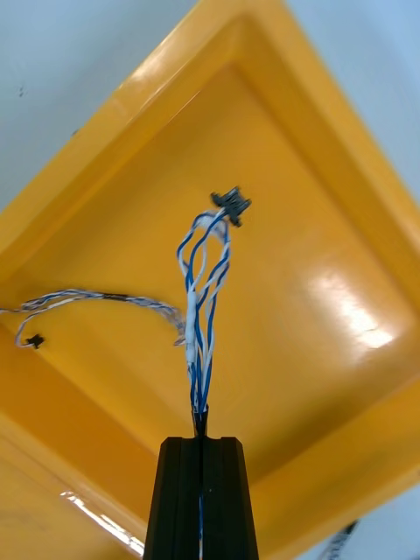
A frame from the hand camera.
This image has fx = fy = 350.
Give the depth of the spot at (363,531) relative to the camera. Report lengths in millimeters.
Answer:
372
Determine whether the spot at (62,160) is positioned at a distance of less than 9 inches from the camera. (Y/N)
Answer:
Y
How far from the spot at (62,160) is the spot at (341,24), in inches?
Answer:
8
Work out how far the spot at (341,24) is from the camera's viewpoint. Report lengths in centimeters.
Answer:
23
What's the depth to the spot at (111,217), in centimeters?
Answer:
26
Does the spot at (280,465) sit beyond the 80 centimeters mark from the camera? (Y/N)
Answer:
N
